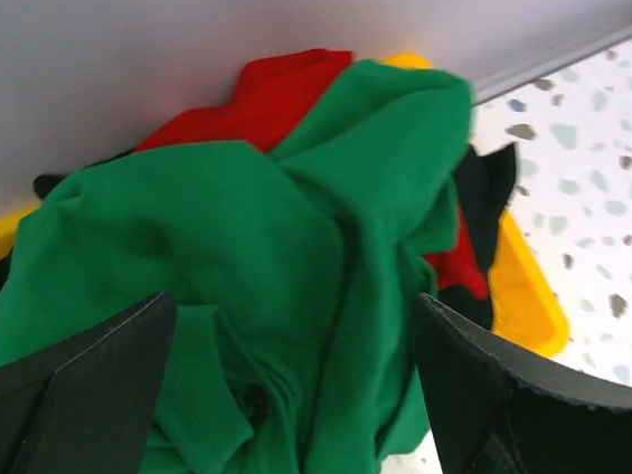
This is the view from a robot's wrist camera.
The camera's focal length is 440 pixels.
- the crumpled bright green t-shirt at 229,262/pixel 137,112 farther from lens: Pixel 137,112.
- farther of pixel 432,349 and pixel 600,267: Pixel 600,267.
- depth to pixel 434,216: 217 mm.
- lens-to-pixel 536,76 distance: 408 mm.
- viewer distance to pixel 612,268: 377 mm.
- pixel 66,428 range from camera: 83 mm.
